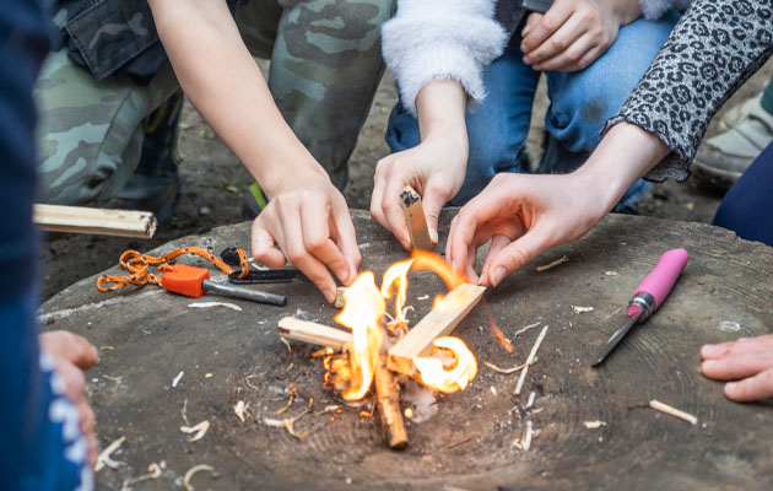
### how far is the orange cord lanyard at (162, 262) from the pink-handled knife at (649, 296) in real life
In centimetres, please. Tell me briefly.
Just about 43.0 centimeters.

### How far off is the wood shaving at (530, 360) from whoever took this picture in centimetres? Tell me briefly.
It's 89.9 centimeters away.

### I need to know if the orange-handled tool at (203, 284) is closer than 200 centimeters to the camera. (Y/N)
Y

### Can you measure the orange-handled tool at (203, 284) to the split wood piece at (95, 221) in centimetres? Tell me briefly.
~13.5 centimeters

